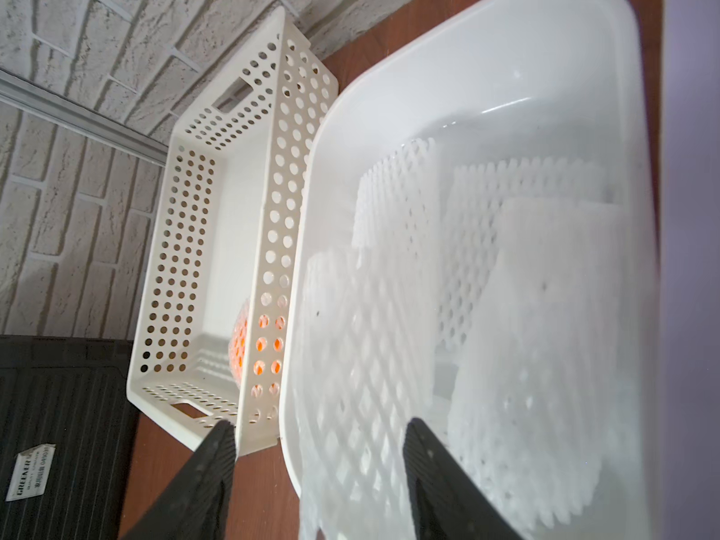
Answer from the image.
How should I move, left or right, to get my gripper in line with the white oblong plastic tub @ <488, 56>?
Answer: Right.
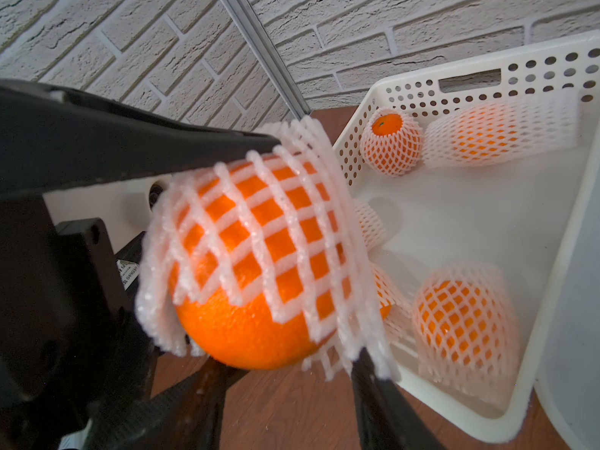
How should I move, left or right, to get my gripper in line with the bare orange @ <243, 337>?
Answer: Left.
